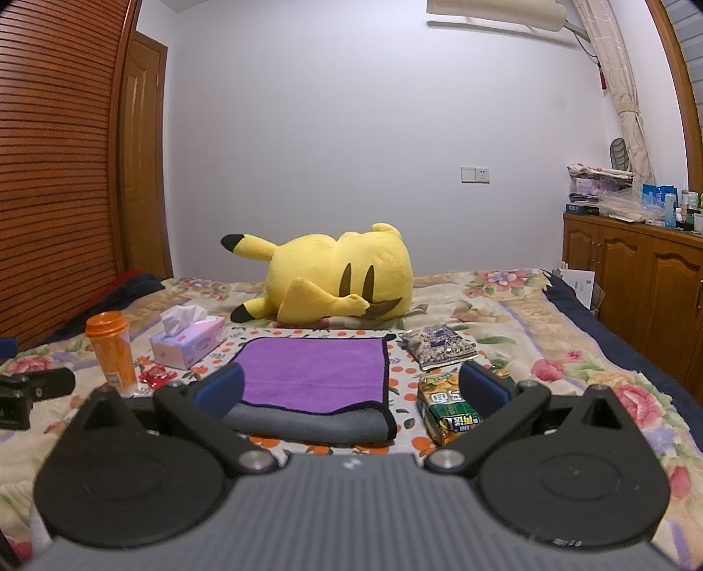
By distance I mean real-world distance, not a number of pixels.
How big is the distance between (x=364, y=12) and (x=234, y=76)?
94.1 cm

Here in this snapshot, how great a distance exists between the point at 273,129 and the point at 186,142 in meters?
0.646

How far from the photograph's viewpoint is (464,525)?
0.038 metres

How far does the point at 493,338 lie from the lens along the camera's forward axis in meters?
0.678

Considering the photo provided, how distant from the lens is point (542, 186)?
1.681 meters

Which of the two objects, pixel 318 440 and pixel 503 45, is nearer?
pixel 318 440

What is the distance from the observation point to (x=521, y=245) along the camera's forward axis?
1795mm

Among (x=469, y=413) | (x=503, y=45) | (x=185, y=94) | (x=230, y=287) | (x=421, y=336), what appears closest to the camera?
(x=469, y=413)

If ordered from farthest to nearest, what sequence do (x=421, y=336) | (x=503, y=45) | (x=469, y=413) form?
(x=503, y=45), (x=421, y=336), (x=469, y=413)

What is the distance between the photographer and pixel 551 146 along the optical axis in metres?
1.607

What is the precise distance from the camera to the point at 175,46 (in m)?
1.649

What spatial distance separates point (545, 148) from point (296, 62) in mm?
1632

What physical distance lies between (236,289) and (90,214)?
62.1 cm

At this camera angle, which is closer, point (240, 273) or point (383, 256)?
point (383, 256)

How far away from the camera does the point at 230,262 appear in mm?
2021

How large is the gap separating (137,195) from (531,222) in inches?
95.94

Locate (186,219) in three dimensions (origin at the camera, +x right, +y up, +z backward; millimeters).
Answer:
(-1142, 462, -1978)

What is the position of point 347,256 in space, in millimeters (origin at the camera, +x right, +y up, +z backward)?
(-15, 80, -828)

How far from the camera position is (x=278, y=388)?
0.498 metres

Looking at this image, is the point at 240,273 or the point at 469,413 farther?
the point at 240,273

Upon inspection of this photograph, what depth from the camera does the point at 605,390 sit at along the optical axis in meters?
0.070

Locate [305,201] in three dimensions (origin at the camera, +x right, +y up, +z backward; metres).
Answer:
(-0.287, 0.510, -1.875)

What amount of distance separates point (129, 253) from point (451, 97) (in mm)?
1837
